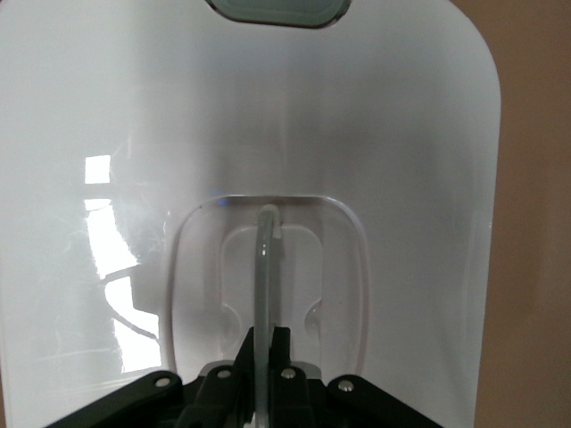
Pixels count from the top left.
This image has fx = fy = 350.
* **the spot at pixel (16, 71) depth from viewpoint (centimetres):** 13.2
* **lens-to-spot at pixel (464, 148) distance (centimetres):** 18.7
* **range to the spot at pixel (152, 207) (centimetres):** 15.7
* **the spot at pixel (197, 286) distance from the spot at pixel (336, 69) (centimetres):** 11.9
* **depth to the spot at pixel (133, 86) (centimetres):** 14.5
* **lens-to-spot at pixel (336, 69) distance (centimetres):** 15.6
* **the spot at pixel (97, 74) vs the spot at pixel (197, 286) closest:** spot at pixel (97, 74)
